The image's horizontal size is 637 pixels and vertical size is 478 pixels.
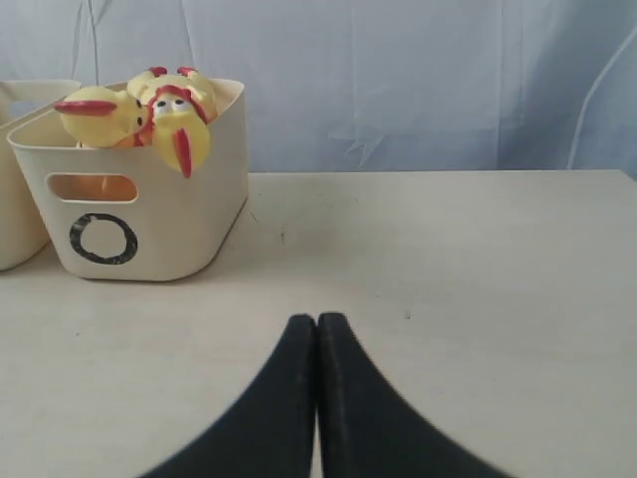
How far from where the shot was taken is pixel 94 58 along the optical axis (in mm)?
799

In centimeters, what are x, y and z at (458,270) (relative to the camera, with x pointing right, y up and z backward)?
(13.9, -5.2, -48.3)

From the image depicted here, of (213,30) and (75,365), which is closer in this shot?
(75,365)

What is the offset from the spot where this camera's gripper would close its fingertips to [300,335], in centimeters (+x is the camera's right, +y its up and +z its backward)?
(-0.3, 0.7, 1.7)

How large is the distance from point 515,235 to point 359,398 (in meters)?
0.50

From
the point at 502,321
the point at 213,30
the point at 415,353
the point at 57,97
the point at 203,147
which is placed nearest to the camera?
the point at 203,147

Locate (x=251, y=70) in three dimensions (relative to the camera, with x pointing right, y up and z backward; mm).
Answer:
(-104, 232, -773)

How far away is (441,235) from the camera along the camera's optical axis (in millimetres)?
542

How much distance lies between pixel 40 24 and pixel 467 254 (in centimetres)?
73.5

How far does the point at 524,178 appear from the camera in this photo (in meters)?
0.66

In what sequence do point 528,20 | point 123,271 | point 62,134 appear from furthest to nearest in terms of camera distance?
1. point 528,20
2. point 62,134
3. point 123,271

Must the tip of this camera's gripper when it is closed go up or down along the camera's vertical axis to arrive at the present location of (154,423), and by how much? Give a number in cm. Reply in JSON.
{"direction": "down", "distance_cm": 10.9}

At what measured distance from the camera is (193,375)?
374 millimetres

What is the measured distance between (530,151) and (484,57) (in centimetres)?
17.4

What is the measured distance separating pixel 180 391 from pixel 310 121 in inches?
21.09

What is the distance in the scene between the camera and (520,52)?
711 mm

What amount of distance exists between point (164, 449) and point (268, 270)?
0.20 meters

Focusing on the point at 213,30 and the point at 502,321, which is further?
the point at 213,30

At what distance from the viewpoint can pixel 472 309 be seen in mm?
431

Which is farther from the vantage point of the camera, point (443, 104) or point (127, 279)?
point (443, 104)

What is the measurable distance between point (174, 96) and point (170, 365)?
0.21 meters

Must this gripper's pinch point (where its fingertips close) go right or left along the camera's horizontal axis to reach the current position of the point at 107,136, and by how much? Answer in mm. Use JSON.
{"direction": "left", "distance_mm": 133}

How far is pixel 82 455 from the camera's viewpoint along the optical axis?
318mm

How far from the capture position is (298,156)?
2.760ft

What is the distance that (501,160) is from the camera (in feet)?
2.61

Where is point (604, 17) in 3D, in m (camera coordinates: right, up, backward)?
(0.394, 0.275, -0.678)

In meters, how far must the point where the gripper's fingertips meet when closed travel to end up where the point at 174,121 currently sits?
0.22
